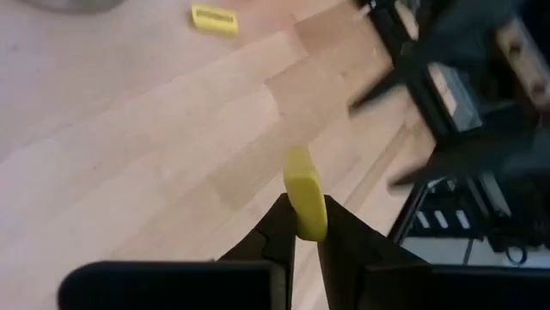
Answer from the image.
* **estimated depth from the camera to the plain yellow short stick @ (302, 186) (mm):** 83
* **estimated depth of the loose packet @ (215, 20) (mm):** 304
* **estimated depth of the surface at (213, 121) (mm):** 289
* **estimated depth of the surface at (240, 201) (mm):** 288
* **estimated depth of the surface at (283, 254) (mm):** 61
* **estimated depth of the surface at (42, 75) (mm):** 212
